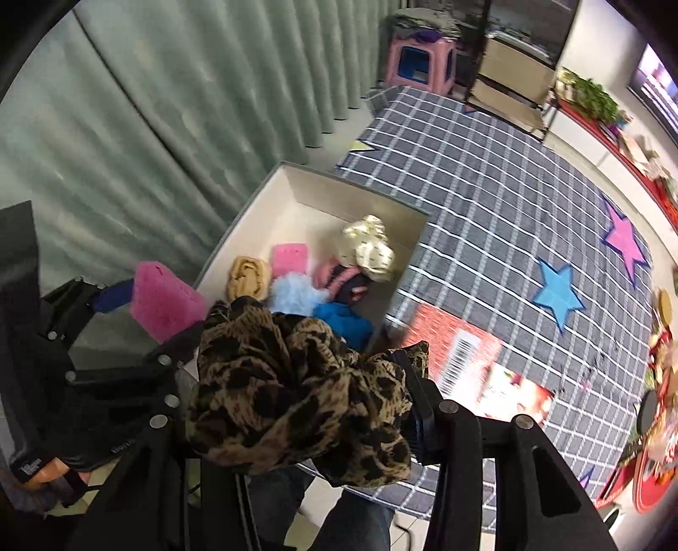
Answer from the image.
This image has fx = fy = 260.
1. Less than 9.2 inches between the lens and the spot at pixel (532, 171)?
no
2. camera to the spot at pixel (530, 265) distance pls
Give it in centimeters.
34.0 centimeters
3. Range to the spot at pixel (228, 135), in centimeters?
64.4 centimeters
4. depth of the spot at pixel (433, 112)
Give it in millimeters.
436 millimeters
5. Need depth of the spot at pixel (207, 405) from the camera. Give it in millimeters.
61 millimeters
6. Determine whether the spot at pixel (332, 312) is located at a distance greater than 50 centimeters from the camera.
no
